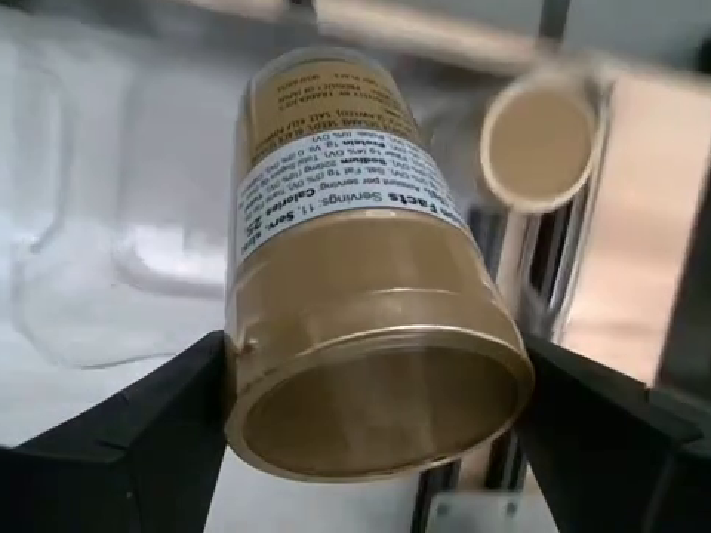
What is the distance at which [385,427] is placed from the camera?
4.63 inches

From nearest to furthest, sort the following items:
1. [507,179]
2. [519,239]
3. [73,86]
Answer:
[507,179], [73,86], [519,239]

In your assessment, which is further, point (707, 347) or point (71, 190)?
point (707, 347)

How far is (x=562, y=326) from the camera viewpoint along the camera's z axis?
1.193 feet

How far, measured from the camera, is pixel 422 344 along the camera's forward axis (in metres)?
0.08

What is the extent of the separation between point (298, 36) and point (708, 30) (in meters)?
1.45

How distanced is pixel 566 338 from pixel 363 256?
0.33m

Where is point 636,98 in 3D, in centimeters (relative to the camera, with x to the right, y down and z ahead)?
(20.3, -12.2, 36.3)

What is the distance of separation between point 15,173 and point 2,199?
0.69 inches

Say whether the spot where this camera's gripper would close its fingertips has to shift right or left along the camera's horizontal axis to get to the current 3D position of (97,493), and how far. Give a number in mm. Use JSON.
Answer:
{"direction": "left", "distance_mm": 31}

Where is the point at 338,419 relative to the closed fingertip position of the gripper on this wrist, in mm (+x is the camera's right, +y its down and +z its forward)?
(-7, 18, 7)

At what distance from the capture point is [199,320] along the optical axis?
0.32 m

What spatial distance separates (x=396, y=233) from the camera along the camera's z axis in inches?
3.73

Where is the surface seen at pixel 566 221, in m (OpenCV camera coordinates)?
(0.152, -0.033, 0.360)

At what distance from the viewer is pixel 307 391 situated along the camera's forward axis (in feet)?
0.36

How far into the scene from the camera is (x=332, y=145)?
11.1cm

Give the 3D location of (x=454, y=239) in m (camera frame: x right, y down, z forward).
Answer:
(0.020, -0.006, 0.102)

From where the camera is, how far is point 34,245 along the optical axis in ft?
0.94

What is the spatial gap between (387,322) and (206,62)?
26.8cm

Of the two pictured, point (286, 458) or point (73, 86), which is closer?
point (286, 458)

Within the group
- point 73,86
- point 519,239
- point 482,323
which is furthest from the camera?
point 519,239

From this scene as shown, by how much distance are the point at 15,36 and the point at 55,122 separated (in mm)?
52

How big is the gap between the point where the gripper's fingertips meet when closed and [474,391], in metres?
0.02

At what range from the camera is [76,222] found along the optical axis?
290mm

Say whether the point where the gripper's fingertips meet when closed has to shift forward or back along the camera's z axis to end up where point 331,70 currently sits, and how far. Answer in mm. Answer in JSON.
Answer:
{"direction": "forward", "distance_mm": 28}

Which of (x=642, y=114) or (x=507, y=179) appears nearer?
(x=507, y=179)

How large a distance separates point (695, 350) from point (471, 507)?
1.18 m
